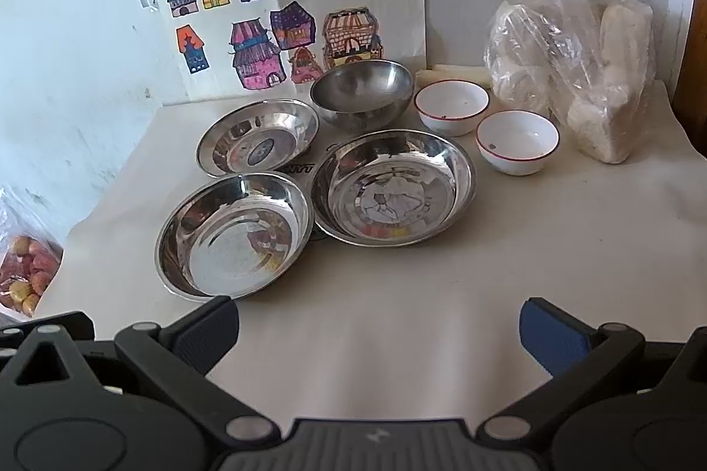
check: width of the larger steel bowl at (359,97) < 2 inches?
No.
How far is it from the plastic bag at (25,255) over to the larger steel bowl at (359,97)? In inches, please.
Roughly 45.0 inches.
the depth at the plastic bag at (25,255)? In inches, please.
Roughly 38.3 inches.
